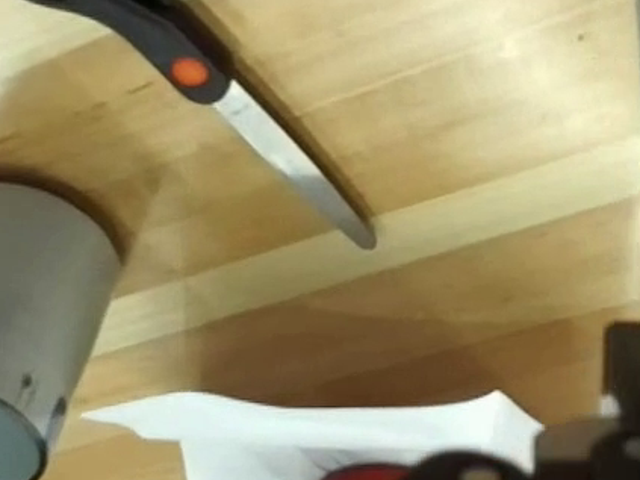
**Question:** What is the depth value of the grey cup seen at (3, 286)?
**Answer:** about 39.4 cm

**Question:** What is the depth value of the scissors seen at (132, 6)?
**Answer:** about 35.7 cm

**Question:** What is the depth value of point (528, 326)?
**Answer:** about 44.9 cm

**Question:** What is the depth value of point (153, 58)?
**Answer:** about 36.9 cm

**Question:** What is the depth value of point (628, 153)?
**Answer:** about 37.7 cm

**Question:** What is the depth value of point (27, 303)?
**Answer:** about 39.5 cm

